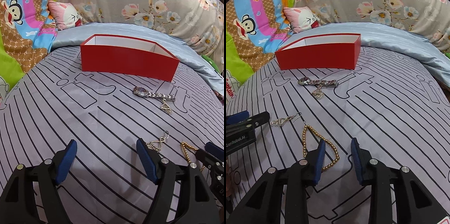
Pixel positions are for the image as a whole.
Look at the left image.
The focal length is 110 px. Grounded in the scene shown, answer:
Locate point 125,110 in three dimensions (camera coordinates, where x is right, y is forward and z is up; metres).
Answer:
(0.022, 0.166, 0.003)

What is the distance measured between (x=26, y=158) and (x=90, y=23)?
47.12 inches

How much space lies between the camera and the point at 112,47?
7.26 inches

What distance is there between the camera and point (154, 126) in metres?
0.151

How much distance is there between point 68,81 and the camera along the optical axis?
20.1 centimetres

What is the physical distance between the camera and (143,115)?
162mm

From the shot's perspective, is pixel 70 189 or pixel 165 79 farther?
pixel 165 79

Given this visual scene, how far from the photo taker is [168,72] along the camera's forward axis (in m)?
0.217

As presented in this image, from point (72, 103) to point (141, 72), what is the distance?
0.166 m

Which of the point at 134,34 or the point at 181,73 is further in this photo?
the point at 134,34

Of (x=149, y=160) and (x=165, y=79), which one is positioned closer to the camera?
(x=149, y=160)

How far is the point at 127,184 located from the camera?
9.6 centimetres

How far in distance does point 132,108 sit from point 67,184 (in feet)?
0.469

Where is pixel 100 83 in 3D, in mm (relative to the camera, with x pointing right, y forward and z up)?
(-23, 203, 57)

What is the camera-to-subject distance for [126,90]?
196 mm

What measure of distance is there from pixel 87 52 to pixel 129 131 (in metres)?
0.176

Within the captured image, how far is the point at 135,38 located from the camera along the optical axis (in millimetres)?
307
